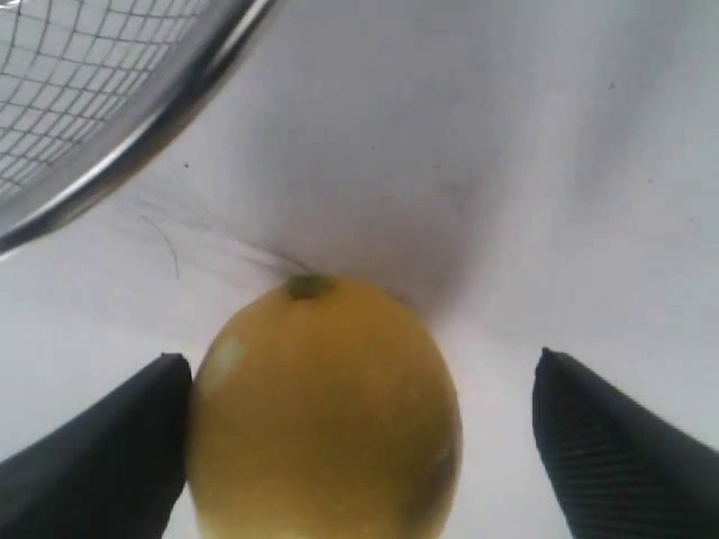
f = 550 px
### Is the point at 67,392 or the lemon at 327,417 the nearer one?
the lemon at 327,417

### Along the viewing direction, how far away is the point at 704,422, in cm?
about 14.7 centimeters

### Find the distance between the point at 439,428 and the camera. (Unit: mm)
about 103 millimeters

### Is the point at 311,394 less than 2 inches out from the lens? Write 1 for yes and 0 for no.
0

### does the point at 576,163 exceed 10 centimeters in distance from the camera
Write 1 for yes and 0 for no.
1

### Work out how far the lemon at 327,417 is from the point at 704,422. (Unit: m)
about 0.111 meters

